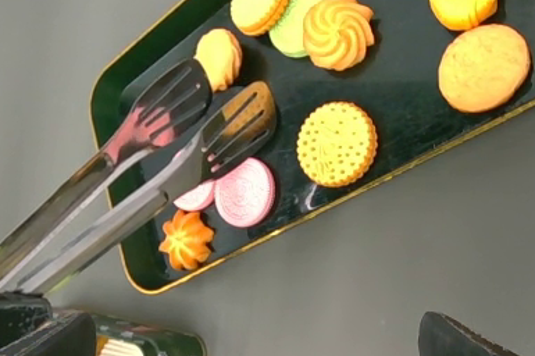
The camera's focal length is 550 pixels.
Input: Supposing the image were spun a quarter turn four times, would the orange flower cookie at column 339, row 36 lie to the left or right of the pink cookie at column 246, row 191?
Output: right
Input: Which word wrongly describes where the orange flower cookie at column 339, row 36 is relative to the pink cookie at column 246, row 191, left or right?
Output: left
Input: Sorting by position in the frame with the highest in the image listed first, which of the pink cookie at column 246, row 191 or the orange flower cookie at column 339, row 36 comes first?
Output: the orange flower cookie
